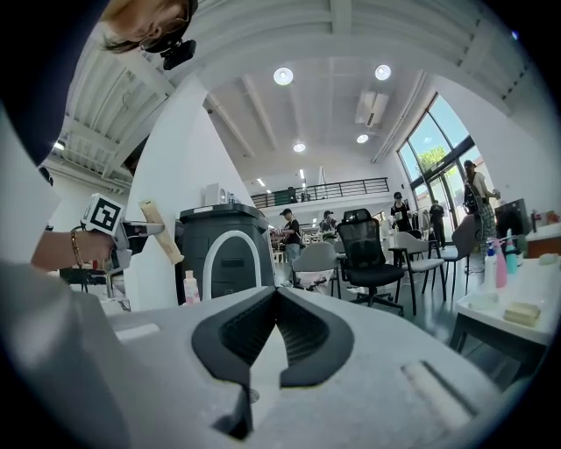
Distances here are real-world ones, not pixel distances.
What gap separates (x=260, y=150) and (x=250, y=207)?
645.3 cm

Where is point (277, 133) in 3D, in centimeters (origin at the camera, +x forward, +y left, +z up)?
(533.9, 11.5, 403.7)

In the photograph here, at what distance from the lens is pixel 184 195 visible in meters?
1.62

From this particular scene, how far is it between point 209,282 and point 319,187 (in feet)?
20.18

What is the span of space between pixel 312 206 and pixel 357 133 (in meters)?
3.88

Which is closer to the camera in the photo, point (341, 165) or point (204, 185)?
point (204, 185)

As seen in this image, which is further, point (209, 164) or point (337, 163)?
point (337, 163)

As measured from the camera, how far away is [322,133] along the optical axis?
199.04 inches

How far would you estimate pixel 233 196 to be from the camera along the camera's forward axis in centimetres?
257.3

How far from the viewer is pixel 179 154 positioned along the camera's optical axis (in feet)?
2.35

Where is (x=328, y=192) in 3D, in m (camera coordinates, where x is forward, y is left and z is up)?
(5.705, -2.179, 1.374)

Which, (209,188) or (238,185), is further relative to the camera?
(238,185)

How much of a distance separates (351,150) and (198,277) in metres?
7.18

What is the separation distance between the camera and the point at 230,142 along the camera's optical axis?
542.9cm

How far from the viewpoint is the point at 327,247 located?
3.862 ft

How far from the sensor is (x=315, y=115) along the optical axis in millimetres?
4247

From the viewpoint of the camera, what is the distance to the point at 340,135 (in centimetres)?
497.8

